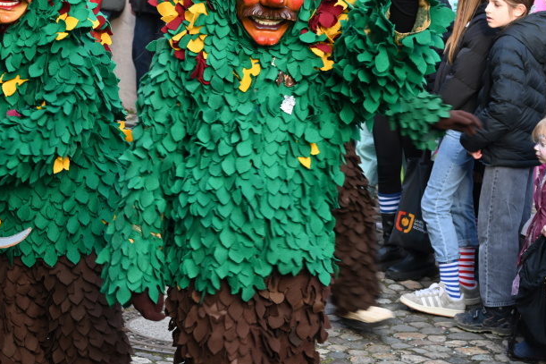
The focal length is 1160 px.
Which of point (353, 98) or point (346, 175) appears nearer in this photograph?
point (353, 98)

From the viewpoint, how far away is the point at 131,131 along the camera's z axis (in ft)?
13.8

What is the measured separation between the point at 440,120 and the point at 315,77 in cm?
44

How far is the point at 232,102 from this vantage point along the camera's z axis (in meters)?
3.87

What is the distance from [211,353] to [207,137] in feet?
2.35

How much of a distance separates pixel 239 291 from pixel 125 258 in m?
0.39

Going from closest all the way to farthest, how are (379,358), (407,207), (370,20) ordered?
(370,20)
(379,358)
(407,207)

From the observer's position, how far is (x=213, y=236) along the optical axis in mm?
3841

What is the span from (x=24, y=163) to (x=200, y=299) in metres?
0.78

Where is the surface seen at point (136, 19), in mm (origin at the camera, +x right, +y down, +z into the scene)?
(-1167, -1390, 9837)

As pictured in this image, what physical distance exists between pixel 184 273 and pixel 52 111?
747 millimetres

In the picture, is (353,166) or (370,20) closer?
(370,20)

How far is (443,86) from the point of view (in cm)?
658

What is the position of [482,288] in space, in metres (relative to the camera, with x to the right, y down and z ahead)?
(1.15, 0.59, 6.50)

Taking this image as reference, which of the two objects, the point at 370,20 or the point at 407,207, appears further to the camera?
the point at 407,207

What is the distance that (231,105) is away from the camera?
387 centimetres

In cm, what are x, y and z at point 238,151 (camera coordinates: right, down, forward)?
(-12, -10, 384)

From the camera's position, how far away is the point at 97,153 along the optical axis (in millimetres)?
4265

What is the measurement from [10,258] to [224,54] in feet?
3.58

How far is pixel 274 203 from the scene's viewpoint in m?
3.85

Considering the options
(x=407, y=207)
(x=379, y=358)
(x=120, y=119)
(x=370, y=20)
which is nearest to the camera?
(x=370, y=20)

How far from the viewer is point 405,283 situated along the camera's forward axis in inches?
284

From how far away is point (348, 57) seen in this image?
3.82m
